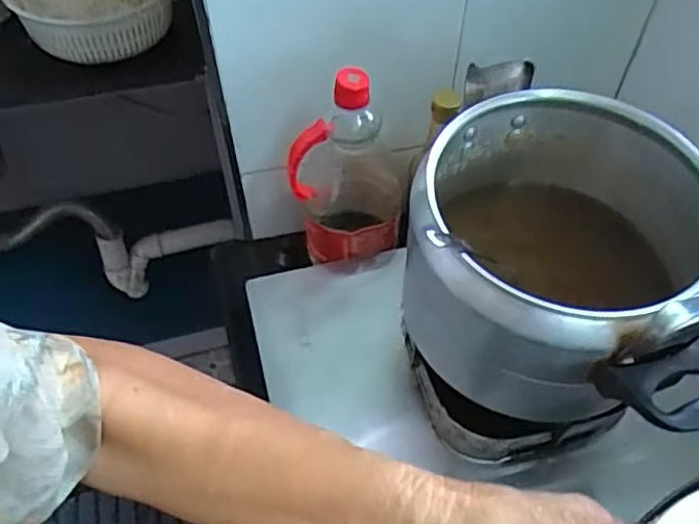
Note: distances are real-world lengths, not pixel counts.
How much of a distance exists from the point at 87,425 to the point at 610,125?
0.475 metres

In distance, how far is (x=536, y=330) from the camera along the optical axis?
0.433 m

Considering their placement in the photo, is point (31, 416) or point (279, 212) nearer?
point (31, 416)

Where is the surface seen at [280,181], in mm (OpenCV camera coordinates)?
(-81, -96, 795)

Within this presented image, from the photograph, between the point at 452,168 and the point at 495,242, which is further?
the point at 495,242

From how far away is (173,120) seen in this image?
4.084 ft

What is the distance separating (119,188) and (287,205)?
1049mm

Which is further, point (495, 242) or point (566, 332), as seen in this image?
point (495, 242)

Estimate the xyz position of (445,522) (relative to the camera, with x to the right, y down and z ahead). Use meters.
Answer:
(0.040, 0.108, 0.266)

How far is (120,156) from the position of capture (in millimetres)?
1537

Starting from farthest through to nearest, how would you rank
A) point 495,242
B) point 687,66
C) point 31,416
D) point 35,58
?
point 35,58
point 687,66
point 495,242
point 31,416

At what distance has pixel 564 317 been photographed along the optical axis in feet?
1.384

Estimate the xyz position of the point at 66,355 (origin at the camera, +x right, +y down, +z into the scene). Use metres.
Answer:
(-0.138, 0.046, 0.330)

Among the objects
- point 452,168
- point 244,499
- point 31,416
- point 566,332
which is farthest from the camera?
point 452,168

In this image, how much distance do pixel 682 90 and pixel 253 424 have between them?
2.280 ft

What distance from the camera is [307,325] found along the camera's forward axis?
0.947 m

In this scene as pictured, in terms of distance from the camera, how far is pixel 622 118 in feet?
1.803

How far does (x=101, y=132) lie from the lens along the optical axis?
138.6 cm

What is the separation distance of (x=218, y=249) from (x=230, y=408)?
666mm

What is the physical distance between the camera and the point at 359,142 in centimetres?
66.9

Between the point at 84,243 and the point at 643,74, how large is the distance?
3.772 feet

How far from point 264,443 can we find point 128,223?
1.696m

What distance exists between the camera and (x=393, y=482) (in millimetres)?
280
